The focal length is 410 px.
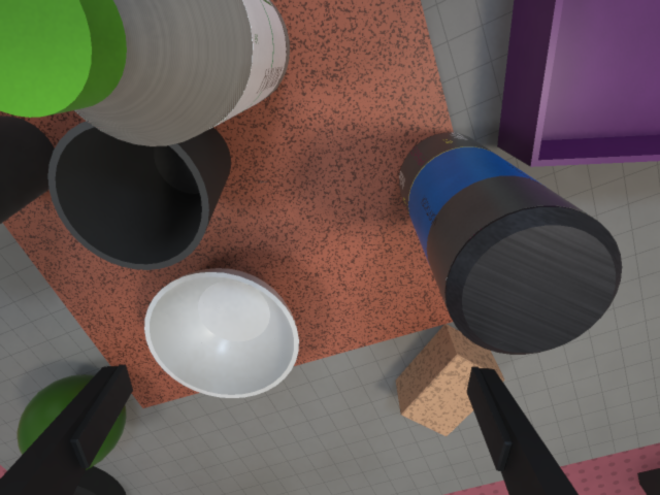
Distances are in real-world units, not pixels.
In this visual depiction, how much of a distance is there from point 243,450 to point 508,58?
352mm

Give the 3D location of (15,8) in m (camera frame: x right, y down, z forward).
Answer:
(-0.054, -0.041, 0.071)

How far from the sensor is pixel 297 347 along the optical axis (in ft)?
0.853

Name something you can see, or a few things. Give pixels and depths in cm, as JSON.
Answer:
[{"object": "bowl", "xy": [222, 333], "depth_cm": 29.6}, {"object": "bottle", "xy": [163, 68], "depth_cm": 9.9}, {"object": "can", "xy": [506, 248], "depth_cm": 11.9}, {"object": "box", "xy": [441, 381], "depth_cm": 26.8}, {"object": "cup", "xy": [137, 194], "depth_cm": 22.5}]

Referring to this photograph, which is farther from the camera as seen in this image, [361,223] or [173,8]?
[361,223]

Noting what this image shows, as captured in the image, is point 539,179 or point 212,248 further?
point 212,248

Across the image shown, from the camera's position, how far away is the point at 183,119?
0.384 ft

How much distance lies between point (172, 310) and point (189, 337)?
2.6cm

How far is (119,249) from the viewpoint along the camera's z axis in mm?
194

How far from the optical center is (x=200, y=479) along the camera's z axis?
1.228 ft

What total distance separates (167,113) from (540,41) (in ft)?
0.538

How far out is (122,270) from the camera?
28.1 centimetres

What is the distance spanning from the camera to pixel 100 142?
0.188 metres

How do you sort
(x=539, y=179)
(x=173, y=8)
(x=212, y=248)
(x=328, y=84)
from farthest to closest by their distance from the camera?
(x=212, y=248) > (x=539, y=179) > (x=328, y=84) > (x=173, y=8)

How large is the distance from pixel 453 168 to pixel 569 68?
109 mm

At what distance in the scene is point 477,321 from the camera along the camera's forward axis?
130 mm

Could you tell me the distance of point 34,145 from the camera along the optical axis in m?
0.230

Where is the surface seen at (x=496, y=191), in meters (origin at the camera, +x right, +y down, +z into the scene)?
(0.055, -0.019, 0.136)
